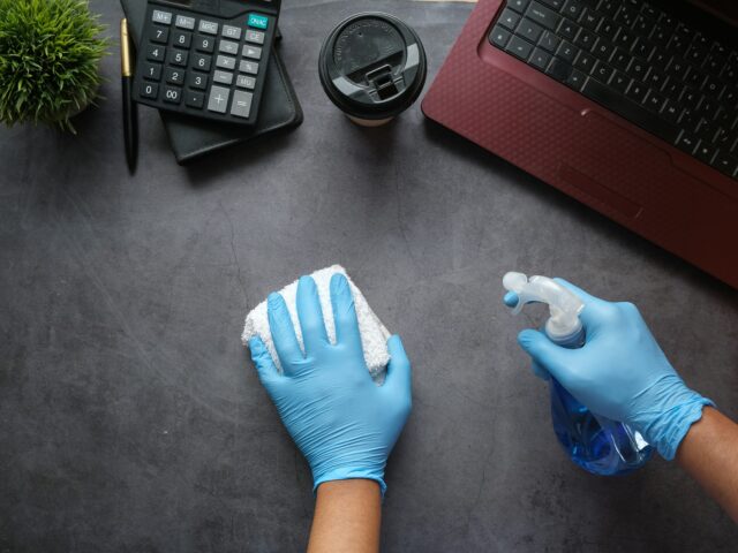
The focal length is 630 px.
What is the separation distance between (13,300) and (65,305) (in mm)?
72

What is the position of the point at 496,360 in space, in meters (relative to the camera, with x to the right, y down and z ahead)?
(0.17, 0.11, 0.83)

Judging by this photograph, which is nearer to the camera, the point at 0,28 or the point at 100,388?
the point at 0,28

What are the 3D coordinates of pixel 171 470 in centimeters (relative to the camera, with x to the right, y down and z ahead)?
(-26, 26, 83)

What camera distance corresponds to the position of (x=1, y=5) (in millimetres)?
717

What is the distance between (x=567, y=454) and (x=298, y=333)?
39 centimetres

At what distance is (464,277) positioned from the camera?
0.83 meters

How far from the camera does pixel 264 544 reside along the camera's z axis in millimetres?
821

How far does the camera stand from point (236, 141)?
2.67 feet

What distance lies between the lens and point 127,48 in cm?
81

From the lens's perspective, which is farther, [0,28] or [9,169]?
[9,169]

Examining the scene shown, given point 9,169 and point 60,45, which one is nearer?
point 60,45

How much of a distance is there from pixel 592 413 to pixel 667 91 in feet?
1.36

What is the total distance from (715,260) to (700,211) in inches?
2.7

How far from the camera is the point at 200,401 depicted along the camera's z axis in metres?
0.83

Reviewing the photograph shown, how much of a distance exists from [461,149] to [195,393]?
0.48 meters

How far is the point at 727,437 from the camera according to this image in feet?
2.29

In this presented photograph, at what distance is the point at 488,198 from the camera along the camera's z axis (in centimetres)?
84

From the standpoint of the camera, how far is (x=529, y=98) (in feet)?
2.59

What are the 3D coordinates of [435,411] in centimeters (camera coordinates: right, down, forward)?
(9, 18, 83)

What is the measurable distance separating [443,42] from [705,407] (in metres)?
0.57
